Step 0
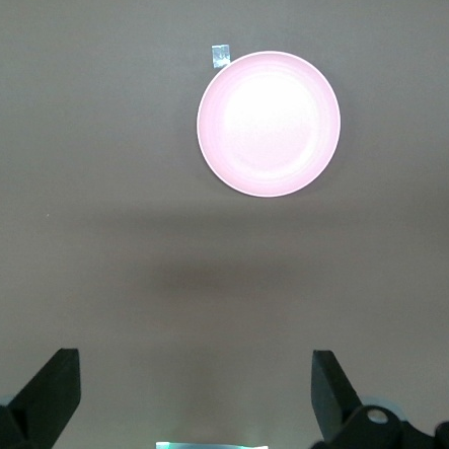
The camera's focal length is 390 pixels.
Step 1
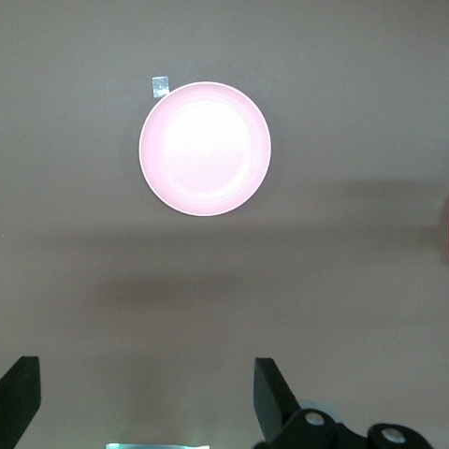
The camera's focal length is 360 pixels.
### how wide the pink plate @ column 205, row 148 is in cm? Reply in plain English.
19.9 centimeters, roughly.

